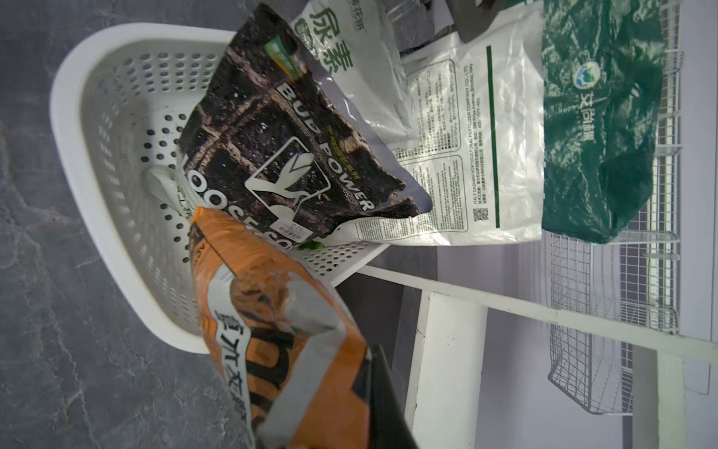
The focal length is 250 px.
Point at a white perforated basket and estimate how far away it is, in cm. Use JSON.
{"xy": [131, 83], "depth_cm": 20.1}
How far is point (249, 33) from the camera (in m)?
0.153
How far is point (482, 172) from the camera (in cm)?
24.3
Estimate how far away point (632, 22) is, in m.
0.190
